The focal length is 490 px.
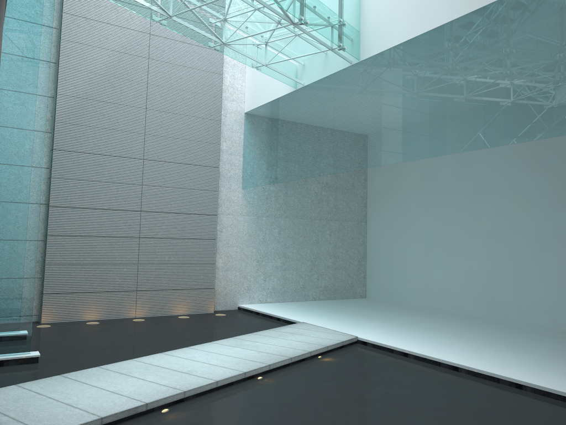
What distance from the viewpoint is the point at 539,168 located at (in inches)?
219

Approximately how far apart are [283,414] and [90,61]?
4594 millimetres

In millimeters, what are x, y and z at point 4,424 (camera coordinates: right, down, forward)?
(-1276, 1048, 2242)

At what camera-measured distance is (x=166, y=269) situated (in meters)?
5.94

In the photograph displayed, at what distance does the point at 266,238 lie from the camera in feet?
22.7

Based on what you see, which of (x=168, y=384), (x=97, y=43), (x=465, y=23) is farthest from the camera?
(x=97, y=43)

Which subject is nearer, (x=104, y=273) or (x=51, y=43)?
(x=51, y=43)

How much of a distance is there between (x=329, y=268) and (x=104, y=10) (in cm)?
465

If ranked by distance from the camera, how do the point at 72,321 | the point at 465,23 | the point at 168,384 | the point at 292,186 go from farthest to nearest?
the point at 292,186 → the point at 72,321 → the point at 465,23 → the point at 168,384

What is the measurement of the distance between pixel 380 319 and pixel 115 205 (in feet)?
10.9

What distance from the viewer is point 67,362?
142 inches

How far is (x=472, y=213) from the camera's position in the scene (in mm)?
6285

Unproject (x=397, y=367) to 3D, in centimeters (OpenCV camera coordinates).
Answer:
(86, 130, 369)

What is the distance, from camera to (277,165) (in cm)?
601

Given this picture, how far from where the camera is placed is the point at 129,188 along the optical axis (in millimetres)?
5755

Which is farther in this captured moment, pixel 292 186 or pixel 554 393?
pixel 292 186

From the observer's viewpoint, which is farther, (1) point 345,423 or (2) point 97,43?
(2) point 97,43

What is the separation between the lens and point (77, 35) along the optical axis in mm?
5558

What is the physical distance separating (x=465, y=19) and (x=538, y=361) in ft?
8.84

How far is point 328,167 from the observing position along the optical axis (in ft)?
16.9

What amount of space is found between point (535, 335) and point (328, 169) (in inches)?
104

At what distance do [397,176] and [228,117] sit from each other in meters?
2.72

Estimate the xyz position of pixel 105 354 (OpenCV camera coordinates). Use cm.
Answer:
(-141, 126, 389)
